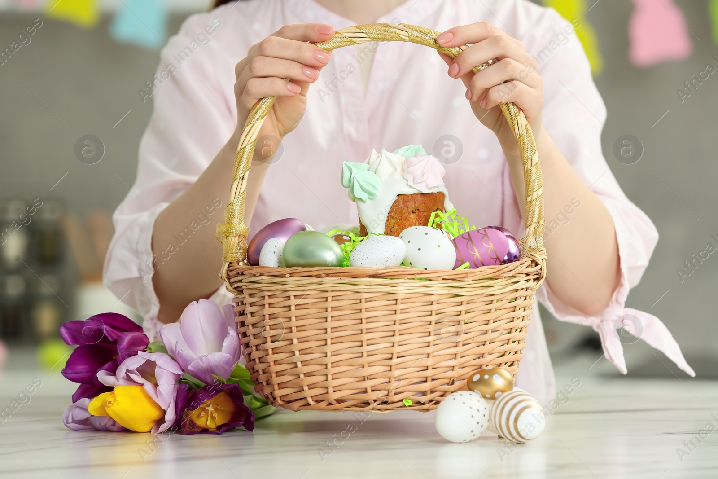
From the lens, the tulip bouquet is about 35.8 inches away.
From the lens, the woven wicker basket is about 33.6 inches away.
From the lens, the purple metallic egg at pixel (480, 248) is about 36.3 inches away.
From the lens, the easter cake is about 38.4 inches away.
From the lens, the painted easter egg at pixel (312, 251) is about 34.7 inches away.
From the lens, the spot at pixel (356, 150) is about 48.9 inches away.
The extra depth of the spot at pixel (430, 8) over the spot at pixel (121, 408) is 15.6 inches.
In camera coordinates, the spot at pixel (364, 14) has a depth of 50.6 inches.
